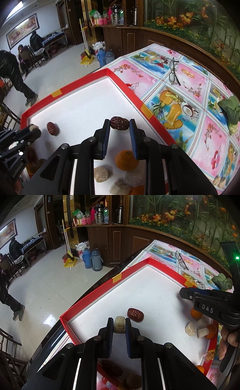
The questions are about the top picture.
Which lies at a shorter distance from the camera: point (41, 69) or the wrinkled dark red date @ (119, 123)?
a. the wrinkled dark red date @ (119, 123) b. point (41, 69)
a.
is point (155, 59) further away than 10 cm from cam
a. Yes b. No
a.
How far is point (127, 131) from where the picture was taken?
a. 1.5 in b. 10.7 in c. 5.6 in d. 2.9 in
c.
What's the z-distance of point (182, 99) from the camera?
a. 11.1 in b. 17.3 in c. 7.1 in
c.
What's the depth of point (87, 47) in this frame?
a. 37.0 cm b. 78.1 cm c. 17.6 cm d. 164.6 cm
d.
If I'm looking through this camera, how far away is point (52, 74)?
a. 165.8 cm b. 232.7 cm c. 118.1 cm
a.
